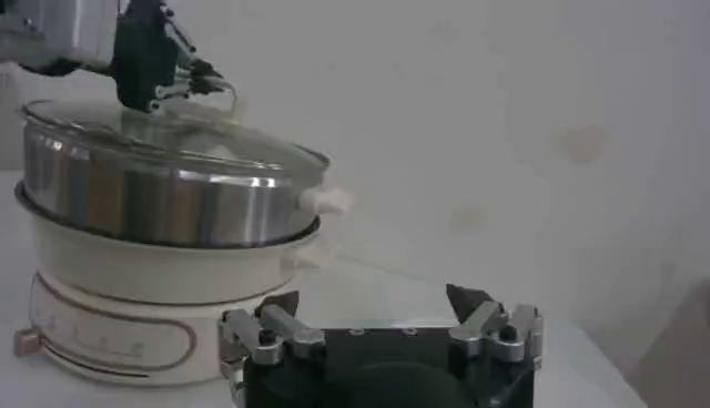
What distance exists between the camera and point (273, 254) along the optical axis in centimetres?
34.4

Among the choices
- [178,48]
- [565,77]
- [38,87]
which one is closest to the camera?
[178,48]

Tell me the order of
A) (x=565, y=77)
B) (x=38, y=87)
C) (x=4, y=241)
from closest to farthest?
1. (x=4, y=241)
2. (x=565, y=77)
3. (x=38, y=87)

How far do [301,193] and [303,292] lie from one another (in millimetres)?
268

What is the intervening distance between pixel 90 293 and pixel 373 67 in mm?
555

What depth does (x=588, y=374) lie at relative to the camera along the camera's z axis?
21.04 inches

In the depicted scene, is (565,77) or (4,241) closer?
(4,241)

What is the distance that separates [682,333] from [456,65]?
2.177ft

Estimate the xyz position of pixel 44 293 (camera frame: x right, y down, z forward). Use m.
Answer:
(-0.275, 0.074, 0.314)

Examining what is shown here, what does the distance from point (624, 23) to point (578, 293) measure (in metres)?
0.480

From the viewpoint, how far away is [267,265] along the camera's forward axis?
0.347 metres

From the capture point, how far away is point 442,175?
0.689 metres

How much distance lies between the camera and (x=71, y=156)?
0.268 m

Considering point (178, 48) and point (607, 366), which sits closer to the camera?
point (178, 48)

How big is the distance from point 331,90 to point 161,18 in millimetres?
419

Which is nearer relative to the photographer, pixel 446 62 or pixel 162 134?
pixel 162 134

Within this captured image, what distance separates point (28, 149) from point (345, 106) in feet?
1.618

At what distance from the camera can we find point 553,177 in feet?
2.156

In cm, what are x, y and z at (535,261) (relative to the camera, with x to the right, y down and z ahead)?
(34.3, 10.0, 69.6)

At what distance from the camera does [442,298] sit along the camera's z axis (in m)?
0.663

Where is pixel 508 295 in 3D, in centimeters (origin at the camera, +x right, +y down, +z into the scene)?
(30.1, 17.2, 71.8)

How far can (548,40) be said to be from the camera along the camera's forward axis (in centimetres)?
60.8

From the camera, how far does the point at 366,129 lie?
693 mm
